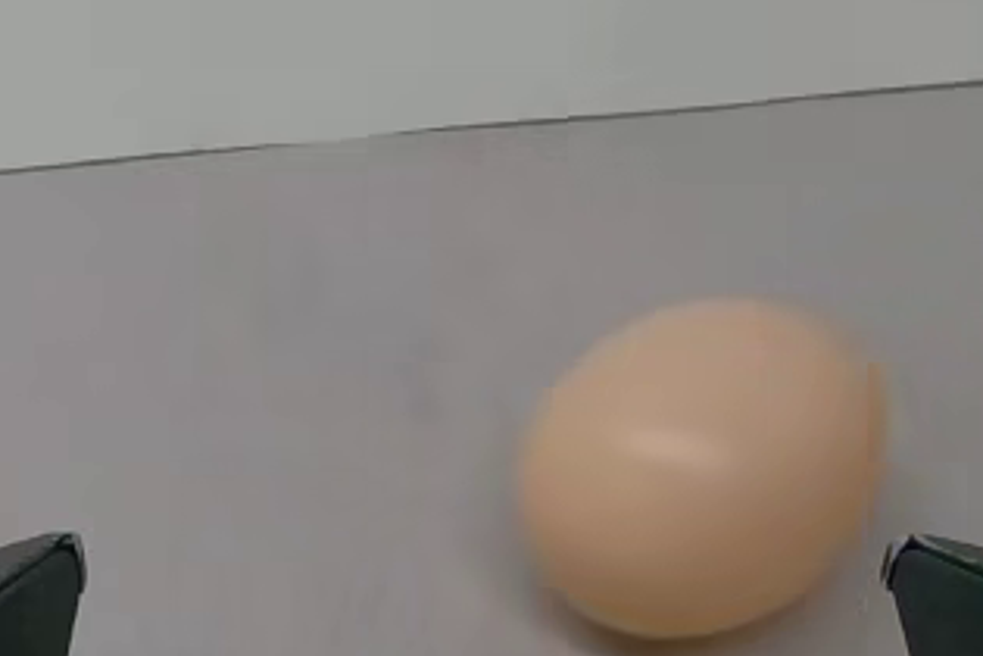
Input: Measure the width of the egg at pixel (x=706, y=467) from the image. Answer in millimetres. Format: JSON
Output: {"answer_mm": 43}
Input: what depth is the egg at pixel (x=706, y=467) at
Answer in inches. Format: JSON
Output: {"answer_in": 5.4}
